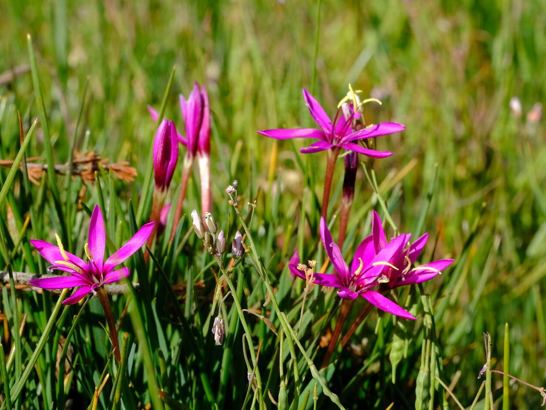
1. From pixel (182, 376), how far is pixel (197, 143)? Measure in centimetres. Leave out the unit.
7.2
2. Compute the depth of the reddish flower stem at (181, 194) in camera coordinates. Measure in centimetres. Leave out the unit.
32.6
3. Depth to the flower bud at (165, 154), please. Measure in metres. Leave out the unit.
0.311
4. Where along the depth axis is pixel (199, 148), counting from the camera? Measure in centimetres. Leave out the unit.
33.6
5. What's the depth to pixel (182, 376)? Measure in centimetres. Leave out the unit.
31.6
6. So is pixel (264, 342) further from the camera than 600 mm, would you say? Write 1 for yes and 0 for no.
0
